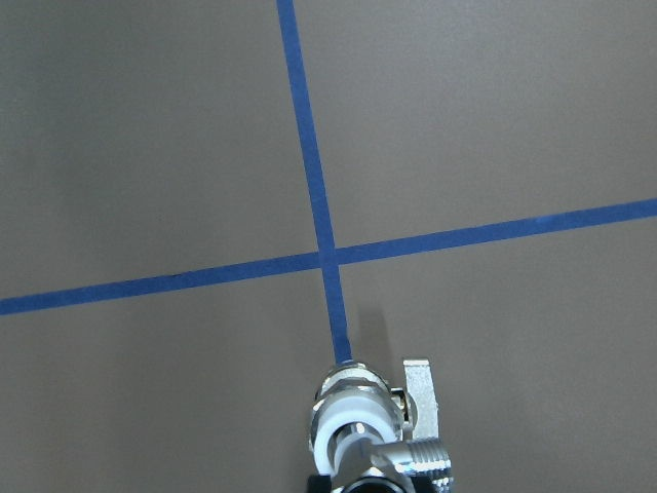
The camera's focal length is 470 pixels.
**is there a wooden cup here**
no

**How far is it from the point at (x=269, y=45) over to the point at (x=634, y=437), in inches? Just the number.**
12.3

